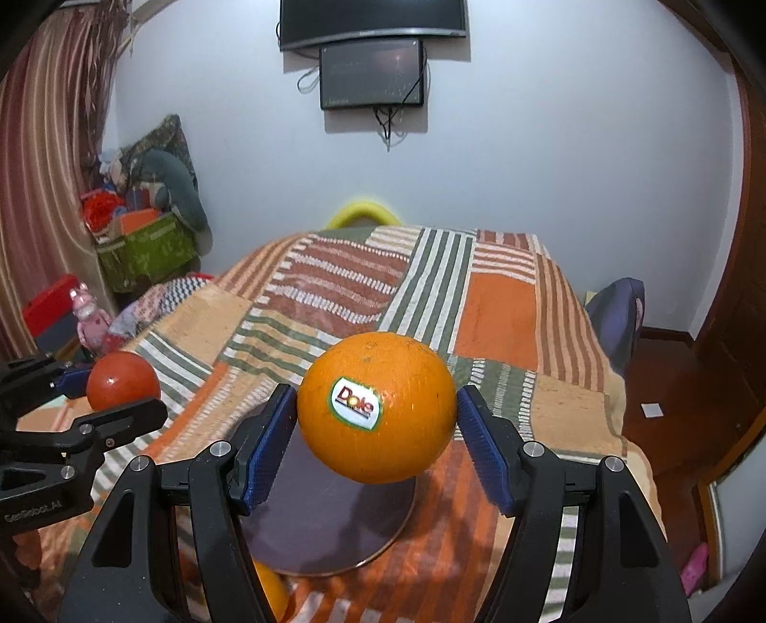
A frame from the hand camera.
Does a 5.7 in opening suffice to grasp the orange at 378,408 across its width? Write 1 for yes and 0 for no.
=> 1
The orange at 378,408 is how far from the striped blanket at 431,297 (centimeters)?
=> 35.0
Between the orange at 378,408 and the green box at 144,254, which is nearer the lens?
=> orange
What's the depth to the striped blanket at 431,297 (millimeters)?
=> 429
